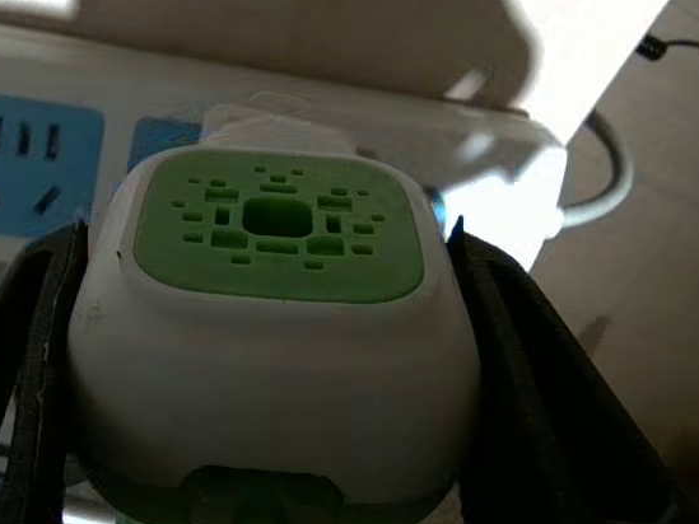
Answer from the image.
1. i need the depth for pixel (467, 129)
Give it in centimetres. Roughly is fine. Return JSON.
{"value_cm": 23}
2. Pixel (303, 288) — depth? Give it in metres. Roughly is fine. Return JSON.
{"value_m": 0.09}
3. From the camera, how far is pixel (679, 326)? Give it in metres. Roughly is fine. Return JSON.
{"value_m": 1.32}
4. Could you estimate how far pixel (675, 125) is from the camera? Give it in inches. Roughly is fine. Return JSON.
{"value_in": 45}
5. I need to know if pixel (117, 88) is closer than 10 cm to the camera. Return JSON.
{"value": false}
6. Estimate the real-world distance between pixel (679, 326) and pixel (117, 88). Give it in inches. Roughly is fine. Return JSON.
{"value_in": 49}
